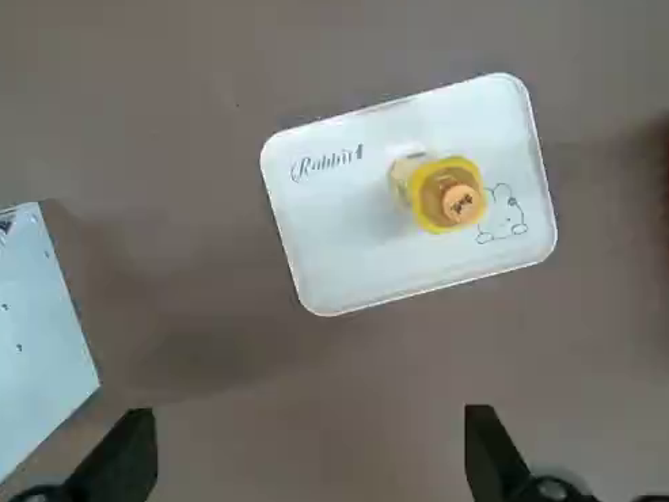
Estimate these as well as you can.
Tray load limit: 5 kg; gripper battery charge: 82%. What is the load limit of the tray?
5 kg
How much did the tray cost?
Can't tell from the photo.
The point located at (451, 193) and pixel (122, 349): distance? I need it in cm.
46.1 cm
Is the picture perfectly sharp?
No, it's a bit soft and blurry.
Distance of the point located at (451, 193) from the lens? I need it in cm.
38.2 cm
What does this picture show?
A view from above of a white tray with a rabbit drawing, holding a small yellow-rimmed container with an orange top, on a brownish surface with black gripper fingers at the bottom edge.
